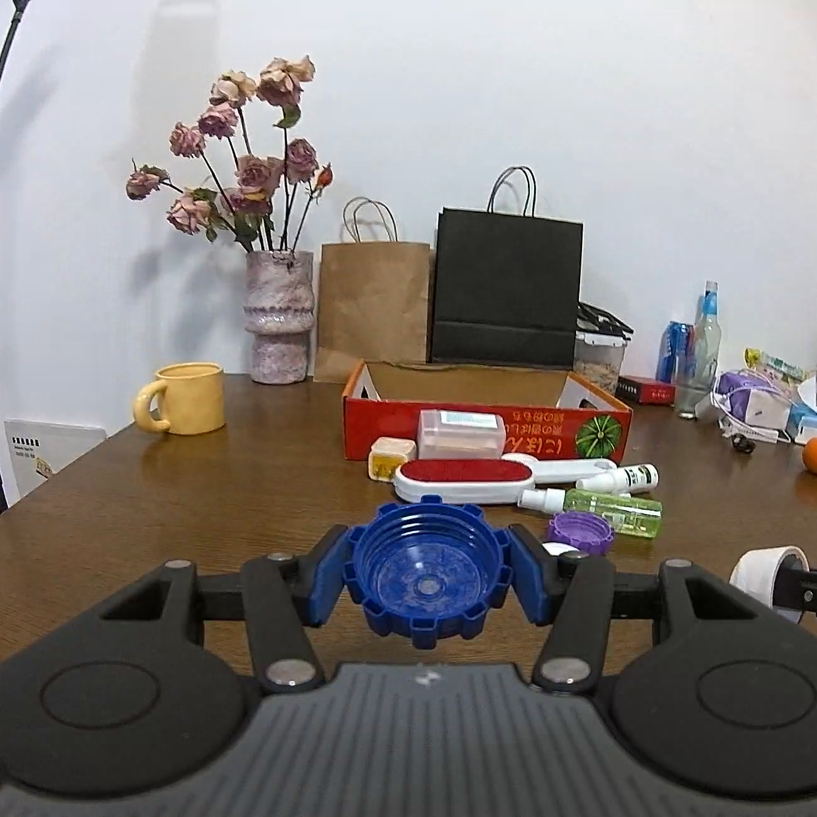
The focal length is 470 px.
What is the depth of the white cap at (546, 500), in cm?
42.6
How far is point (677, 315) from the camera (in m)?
0.90
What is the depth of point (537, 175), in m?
0.81
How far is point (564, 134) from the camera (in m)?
0.79
